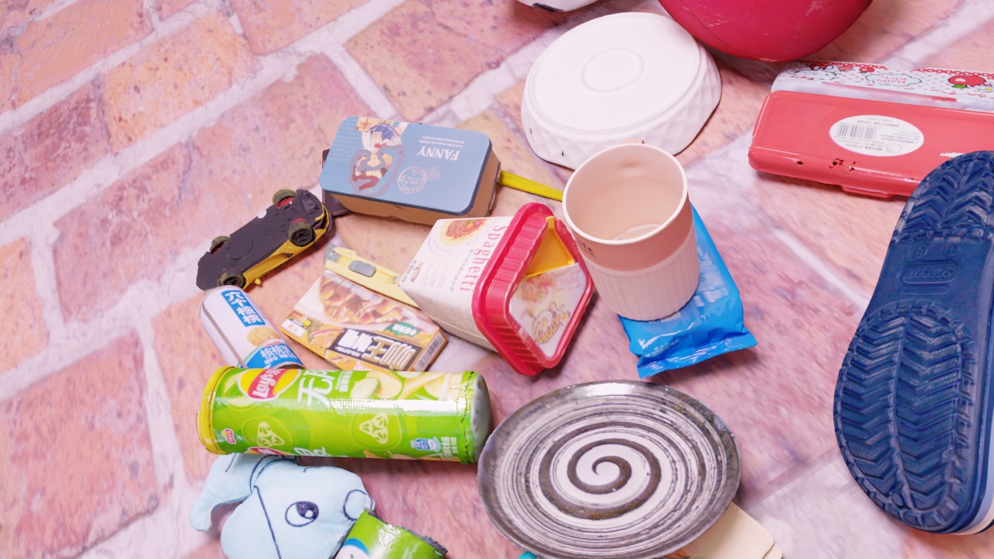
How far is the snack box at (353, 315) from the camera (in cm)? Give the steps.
Edge pixels: (296, 303), (431, 363)
Actual size ≈ 13.4 cm
Size in pixels = sqrt((431 - 296)^2 + (363 - 303)^2) = 148 px
Focal length ≈ 710 px
Distance = focal length * actual size / size in pixels = 710 * 13.4 / 148 = 64.3 cm
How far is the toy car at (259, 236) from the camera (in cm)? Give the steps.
Edge pixels: (199, 288), (319, 199)
Actual size ≈ 15.7 cm
Size in pixels = sqrt((319 - 199)^2 + (288 - 199)^2) = 149 px
Distance = focal length * actual size / size in pixels = 710 * 15.7 / 149 = 74.8 cm
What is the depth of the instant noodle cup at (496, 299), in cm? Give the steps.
Edge pixels: (430, 229), (582, 316)
Actual size ≈ 14.6 cm
Size in pixels = sqrt((582 - 430)^2 + (316 - 229)^2) = 175 px
Distance = focal length * actual size / size in pixels = 710 * 14.6 / 175 = 59.2 cm
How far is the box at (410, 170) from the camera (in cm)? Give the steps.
Edge pixels: (325, 160), (496, 184)
Actual size ≈ 17.1 cm
Size in pixels = sqrt((496 - 325)^2 + (184 - 160)^2) = 173 px
Distance = focal length * actual size / size in pixels = 710 * 17.1 / 173 = 70.2 cm
